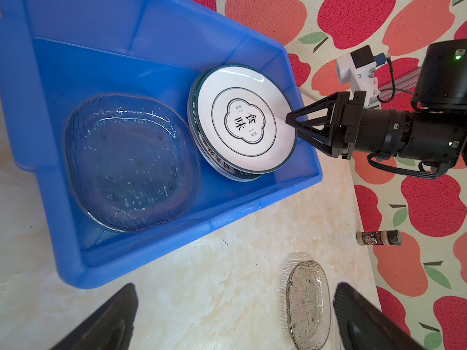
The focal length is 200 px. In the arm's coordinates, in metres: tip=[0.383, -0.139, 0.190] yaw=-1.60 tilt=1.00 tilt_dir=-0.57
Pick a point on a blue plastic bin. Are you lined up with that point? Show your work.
Blue plastic bin: pixel (71, 50)
Spot straight below the gripper: (132, 271)
Offset right in the picture ≈ -0.102 m
Offset up in the picture ≈ 0.221 m
Picture right, in the arm's axes = (cos(yaw), sin(yaw)) = (cos(-1.60), sin(-1.60)) = (-0.029, -1.000)
Picture up, in the arm's axes = (-sin(yaw), cos(yaw)) = (1.000, -0.029)
Move = offset right × picture right + offset up × picture up = -0.102 × (-0.029, -1.000) + 0.221 × (1.000, -0.029) = (0.224, 0.096) m
Target = tip + move = (0.383, -0.139) + (0.224, 0.096) = (0.607, -0.043) m
Length of the move = √(0.224² + 0.096²) = 0.244 m
Lined up (within 0.02 m)? 0.244 ≥ 0.02, so no
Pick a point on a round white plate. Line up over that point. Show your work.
Round white plate: pixel (244, 107)
Spot straight below the gripper: (132, 271)
Offset right in the picture ≈ 0.129 m
Offset up in the picture ≈ 0.240 m
Picture right, in the arm's axes = (cos(yaw), sin(yaw)) = (cos(-1.60), sin(-1.60)) = (-0.029, -1.000)
Picture up, in the arm's axes = (-sin(yaw), cos(yaw)) = (1.000, -0.029)
Move = offset right × picture right + offset up × picture up = 0.129 × (-0.029, -1.000) + 0.240 × (1.000, -0.029) = (0.236, -0.136) m
Target = tip + move = (0.383, -0.139) + (0.236, -0.136) = (0.619, -0.275) m
Length of the move = √(0.236² + (-0.136)²) = 0.272 m
Already lined up (within 0.02 m)? 0.272 ≥ 0.02, so no
